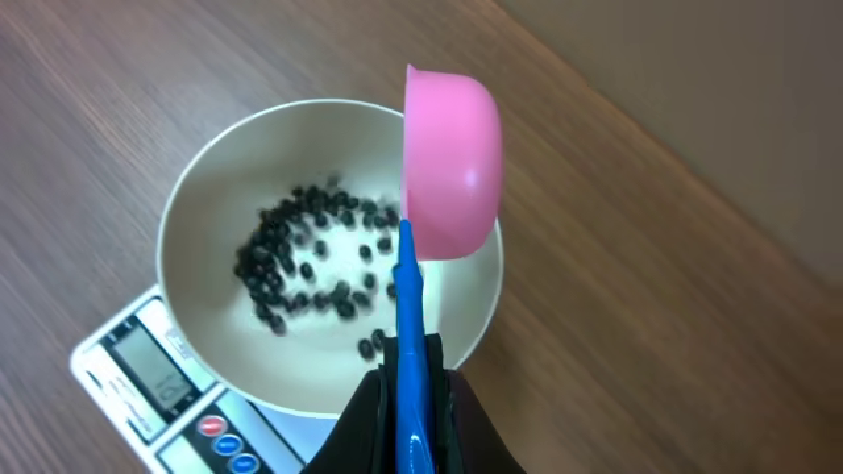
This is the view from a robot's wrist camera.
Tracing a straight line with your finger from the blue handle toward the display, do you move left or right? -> left
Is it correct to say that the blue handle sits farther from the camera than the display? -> no
